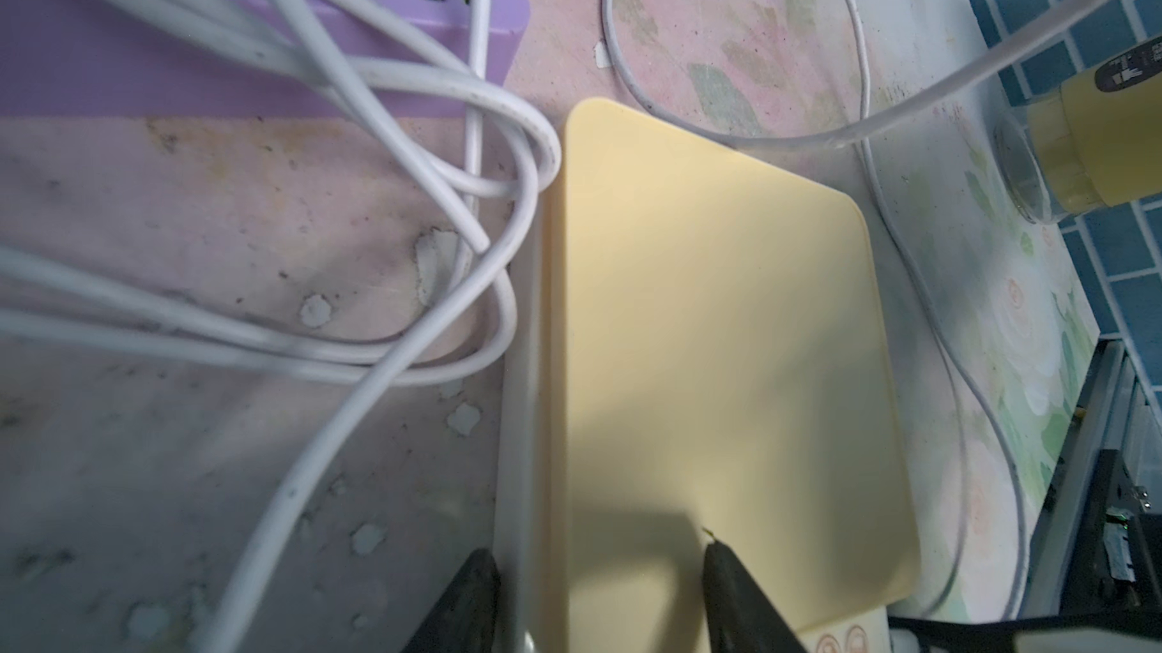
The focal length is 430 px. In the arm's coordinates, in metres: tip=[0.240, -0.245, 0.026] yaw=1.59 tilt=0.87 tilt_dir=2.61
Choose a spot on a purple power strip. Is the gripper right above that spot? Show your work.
Purple power strip: at (87, 60)
Spot straight below the gripper: (600, 552)
Error right in the image ≈ -0.096 m
Error up in the image ≈ 0.083 m
Image right, in the arm's axes = (cos(yaw), sin(yaw)) = (cos(1.59), sin(1.59)) = (-0.019, 1.000)
Image up, in the arm's axes = (-sin(yaw), cos(yaw)) = (-1.000, -0.019)
Move = error right · image right + error up · image up = -0.096 · (-0.019, 1.000) + 0.083 · (-1.000, -0.019) = (-0.081, -0.098) m
Target = tip + move = (0.240, -0.245) + (-0.081, -0.098) = (0.159, -0.343) m
Length of the move = √((-0.081)² + (-0.098)²) = 0.127 m
Lined up (within 0.02 m)? 0.127 ≥ 0.02, so no
